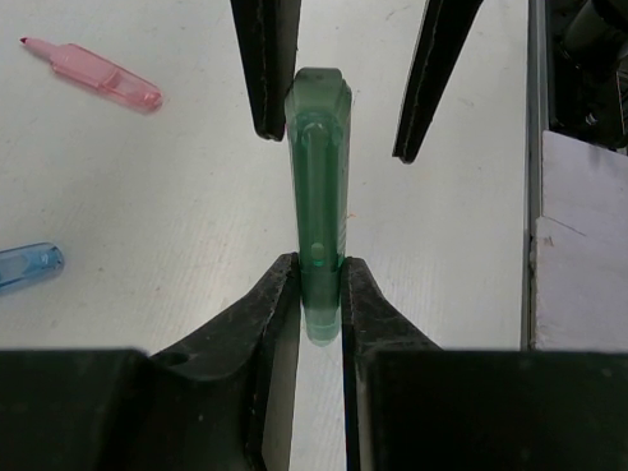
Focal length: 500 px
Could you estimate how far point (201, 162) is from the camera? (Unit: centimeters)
37.6 centimeters

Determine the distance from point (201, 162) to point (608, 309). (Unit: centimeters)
33.0 centimeters

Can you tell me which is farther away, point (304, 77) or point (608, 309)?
Point (608, 309)

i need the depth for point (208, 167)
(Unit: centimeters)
37.5 centimeters

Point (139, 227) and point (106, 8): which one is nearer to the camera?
Point (139, 227)

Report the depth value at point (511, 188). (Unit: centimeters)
40.9 centimeters

